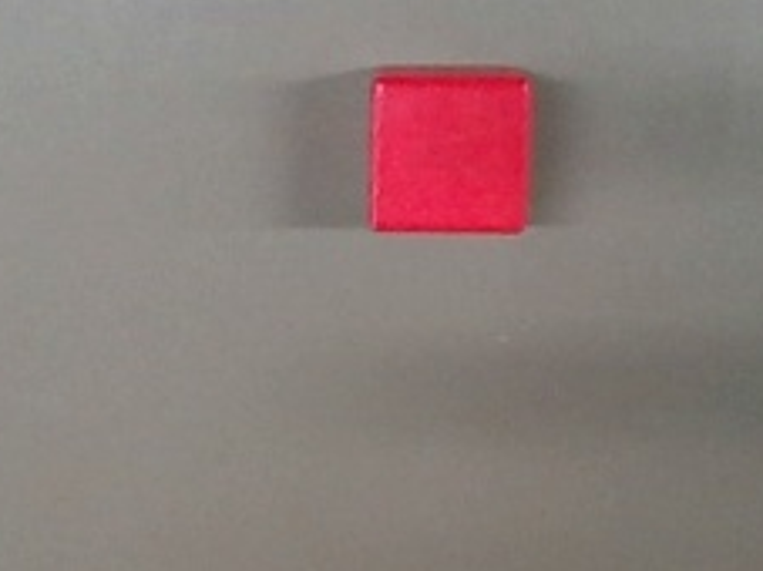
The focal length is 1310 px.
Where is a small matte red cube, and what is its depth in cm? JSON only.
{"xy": [448, 129], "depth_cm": 41.2}
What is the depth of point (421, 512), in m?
0.496
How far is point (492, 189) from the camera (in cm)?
41.5
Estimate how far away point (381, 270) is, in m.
0.473
